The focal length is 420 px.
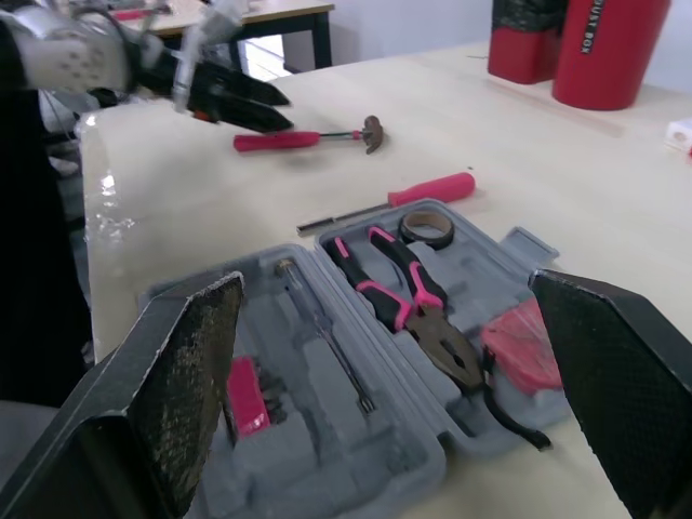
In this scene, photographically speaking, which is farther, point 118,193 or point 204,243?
point 118,193

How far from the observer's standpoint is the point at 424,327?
0.26m

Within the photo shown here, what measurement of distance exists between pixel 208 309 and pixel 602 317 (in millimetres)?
70

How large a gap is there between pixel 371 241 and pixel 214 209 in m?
0.17

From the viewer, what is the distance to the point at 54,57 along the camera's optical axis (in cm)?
34.0

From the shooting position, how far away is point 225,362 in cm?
8.7

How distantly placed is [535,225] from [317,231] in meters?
0.19

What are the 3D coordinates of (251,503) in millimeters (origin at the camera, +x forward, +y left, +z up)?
(185, 42, -108)

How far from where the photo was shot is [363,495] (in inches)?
7.32

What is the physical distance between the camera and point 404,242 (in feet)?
1.10

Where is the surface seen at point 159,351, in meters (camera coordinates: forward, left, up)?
(0.061, 0.027, -0.013)

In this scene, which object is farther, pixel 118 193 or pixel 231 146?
pixel 231 146

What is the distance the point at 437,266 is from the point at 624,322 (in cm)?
23.4

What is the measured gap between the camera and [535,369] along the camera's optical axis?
0.745ft

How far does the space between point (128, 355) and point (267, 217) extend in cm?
33.6

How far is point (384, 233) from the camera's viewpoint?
1.068 feet

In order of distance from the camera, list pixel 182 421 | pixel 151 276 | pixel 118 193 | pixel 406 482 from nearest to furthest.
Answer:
pixel 182 421 < pixel 406 482 < pixel 151 276 < pixel 118 193

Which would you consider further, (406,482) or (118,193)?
(118,193)

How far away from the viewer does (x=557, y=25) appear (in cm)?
60.3

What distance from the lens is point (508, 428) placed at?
0.21 meters

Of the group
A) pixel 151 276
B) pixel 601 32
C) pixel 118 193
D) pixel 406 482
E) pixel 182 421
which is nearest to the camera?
pixel 182 421

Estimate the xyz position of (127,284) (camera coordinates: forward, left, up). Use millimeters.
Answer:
(327, 171, -20)

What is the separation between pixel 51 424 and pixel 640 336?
0.09 meters
